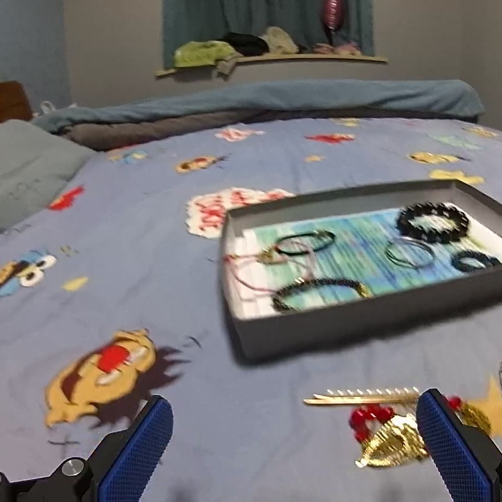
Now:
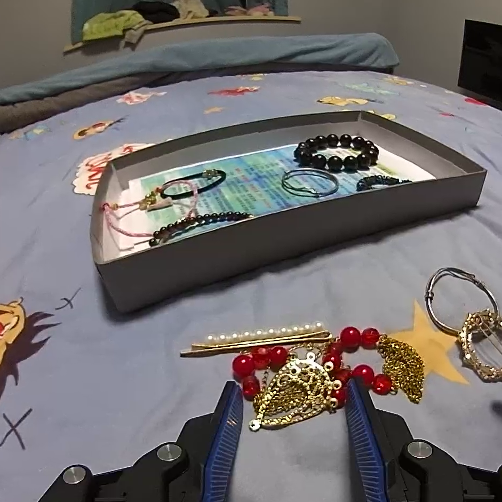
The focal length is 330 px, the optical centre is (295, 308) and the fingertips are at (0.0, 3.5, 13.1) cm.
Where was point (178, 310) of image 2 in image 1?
[300, 364]
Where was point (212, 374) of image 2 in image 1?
[330, 421]
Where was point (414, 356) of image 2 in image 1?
[485, 421]
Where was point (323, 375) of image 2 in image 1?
[417, 431]
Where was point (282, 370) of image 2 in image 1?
[387, 424]
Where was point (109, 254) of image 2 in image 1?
[236, 305]
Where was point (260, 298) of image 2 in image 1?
[369, 363]
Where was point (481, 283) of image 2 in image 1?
out of view
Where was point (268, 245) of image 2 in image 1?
[378, 317]
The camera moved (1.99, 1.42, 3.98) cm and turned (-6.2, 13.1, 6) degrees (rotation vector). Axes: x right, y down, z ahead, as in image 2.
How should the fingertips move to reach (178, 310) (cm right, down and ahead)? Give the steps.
Same point in image 1: (300, 364)
Lens distortion: too large to triangulate
Depth ≈ 16.2 cm
Right of the camera ≈ -6.0 cm
Down from the camera ≈ 0.1 cm
From the fingertips = (right, down, depth) − fingertips = (-6.0, 0.1, 16.2) − (0.0, 3.5, 13.1) = (-6.0, -3.4, 3.1) cm
Between the fingers? no
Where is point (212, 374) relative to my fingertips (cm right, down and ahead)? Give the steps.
Same point in image 1: (330, 421)
Lens distortion: too large to triangulate
Depth ≈ 13.4 cm
Right of the camera ≈ -3.5 cm
Down from the camera ≈ 2.8 cm
From the fingertips = (right, down, depth) − fingertips = (-3.5, 2.8, 13.4) − (0.0, 3.5, 13.1) = (-3.5, -0.7, 0.3) cm
Between the fingers? maybe
